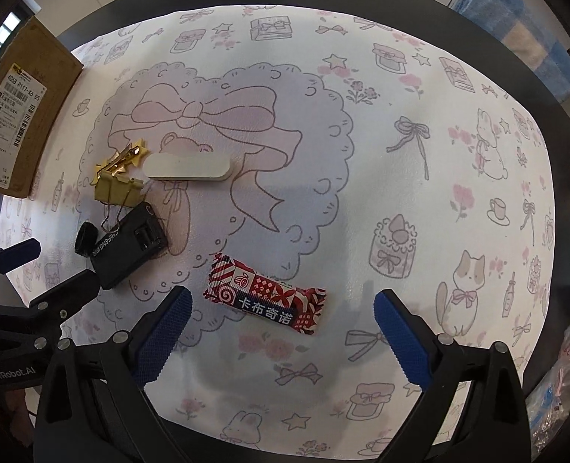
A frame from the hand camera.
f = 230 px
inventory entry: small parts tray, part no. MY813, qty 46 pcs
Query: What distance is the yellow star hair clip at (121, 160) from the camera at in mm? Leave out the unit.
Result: 135
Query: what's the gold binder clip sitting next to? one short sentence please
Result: it's next to a black rectangular object and a white oblong piece.
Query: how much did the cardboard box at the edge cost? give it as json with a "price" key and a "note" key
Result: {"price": null, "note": "can't tell the price from the photo"}
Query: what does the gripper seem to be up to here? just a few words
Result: picking up or sorting small items
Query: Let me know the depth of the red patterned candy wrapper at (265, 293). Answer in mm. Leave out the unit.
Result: 117
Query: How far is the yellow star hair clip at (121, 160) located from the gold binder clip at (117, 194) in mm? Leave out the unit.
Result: 38
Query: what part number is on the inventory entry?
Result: MY813
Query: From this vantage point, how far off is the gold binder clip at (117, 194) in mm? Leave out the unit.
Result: 117
